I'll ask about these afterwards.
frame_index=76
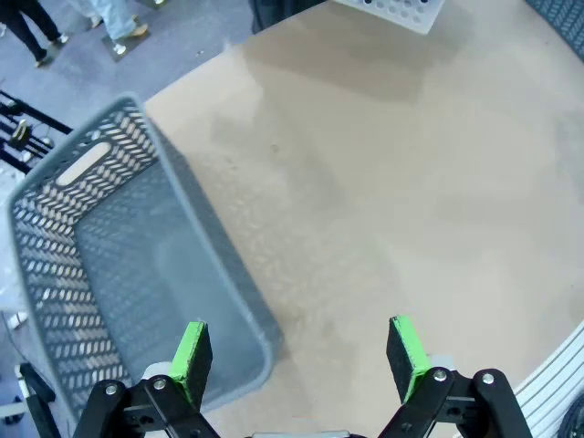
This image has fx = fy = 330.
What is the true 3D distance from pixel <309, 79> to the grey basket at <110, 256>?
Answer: 351 mm.
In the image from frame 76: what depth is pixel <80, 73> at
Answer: 1737 mm.
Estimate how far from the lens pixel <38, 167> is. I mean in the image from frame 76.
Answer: 293 mm.
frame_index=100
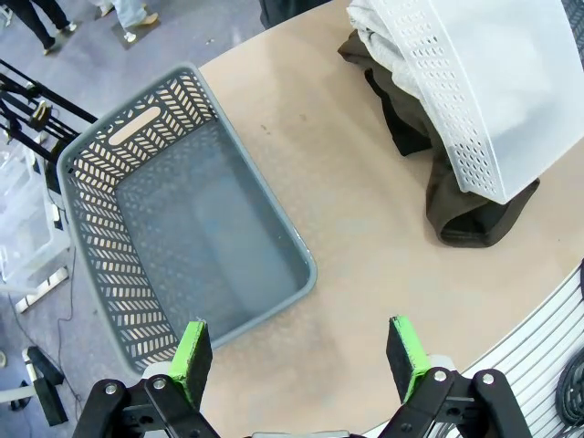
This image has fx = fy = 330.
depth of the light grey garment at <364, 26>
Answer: 334 mm.
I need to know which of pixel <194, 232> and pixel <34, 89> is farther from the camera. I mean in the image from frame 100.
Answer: Pixel <34, 89>.
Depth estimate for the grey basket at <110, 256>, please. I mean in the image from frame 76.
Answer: 388 mm.
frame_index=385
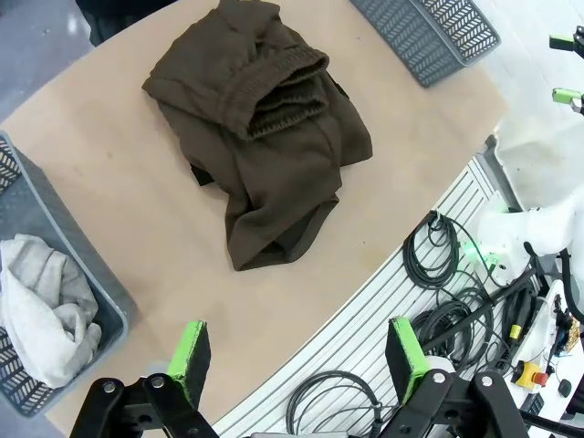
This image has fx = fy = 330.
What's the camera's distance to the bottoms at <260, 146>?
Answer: 381 mm.
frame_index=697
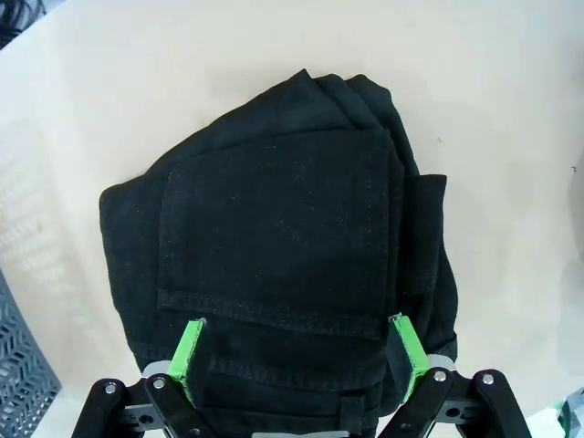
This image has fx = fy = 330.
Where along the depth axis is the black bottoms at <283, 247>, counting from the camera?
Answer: 154 mm.
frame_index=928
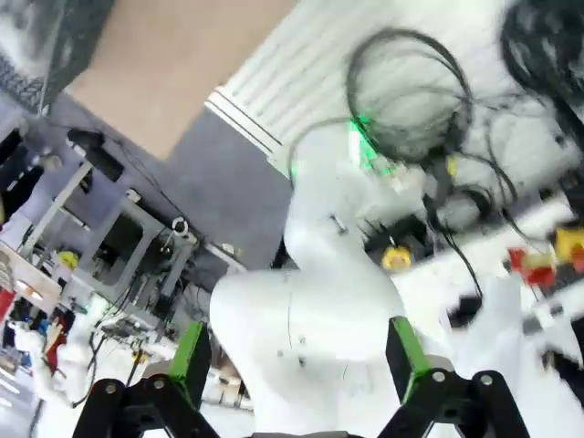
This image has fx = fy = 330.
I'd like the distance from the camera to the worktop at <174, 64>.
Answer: 407 mm.
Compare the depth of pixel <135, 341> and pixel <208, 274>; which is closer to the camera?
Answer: Pixel <135, 341>.
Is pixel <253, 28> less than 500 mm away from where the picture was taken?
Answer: Yes.
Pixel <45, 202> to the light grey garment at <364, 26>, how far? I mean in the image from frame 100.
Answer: 1731 mm.
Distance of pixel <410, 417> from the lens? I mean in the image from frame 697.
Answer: 76 mm.
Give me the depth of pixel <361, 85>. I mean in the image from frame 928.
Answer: 519 mm.
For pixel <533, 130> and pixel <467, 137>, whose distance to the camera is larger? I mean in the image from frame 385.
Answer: Pixel <533, 130>.
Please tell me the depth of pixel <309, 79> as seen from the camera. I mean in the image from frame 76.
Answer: 407 mm.
